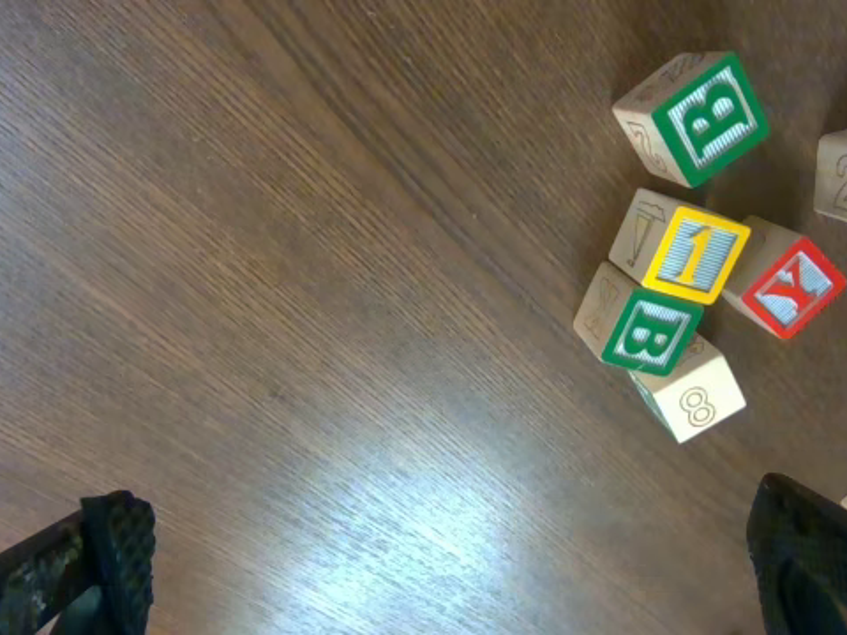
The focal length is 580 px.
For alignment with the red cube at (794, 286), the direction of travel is right.
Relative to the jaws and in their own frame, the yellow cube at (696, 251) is 3.5in right, 0.3in up and 4.4in forward.
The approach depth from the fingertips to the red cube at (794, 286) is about 4.6in.
